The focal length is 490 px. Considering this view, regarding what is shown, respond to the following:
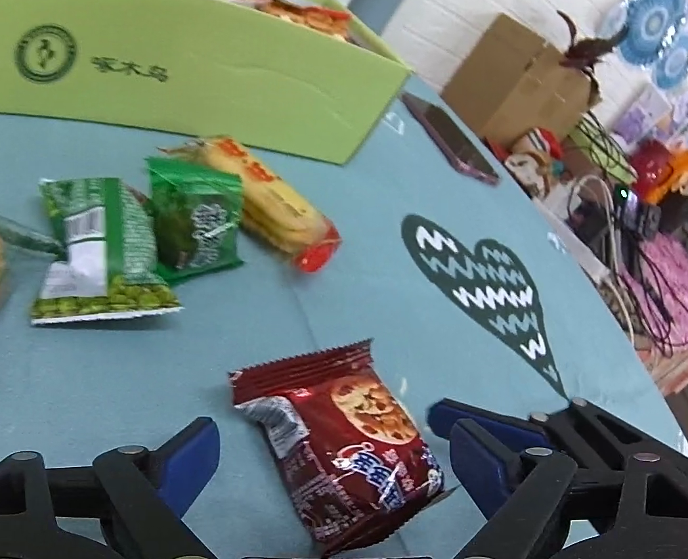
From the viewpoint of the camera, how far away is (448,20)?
2.829 ft

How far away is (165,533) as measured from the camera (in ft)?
0.218

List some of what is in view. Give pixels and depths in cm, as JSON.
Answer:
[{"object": "dark-red cookie packet", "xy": [350, 445], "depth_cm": 15.6}]

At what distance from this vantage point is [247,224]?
0.253m

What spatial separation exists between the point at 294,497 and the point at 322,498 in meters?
0.015

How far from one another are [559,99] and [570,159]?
0.130 metres

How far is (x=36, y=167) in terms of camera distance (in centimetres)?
20.9

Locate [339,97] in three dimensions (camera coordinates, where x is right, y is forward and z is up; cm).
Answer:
(-0.3, 31.2, 12.2)

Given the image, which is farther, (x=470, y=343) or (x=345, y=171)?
(x=345, y=171)

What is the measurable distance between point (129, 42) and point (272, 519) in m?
0.243

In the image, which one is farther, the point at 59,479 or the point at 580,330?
the point at 580,330

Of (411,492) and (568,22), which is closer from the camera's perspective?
(411,492)

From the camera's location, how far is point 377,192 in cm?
36.5

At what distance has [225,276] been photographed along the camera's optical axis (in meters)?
0.228

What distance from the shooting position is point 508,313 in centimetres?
34.8

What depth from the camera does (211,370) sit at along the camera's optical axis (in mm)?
189

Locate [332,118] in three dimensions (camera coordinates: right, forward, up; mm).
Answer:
(-8, 324, 111)

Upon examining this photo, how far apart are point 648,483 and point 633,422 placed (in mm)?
338
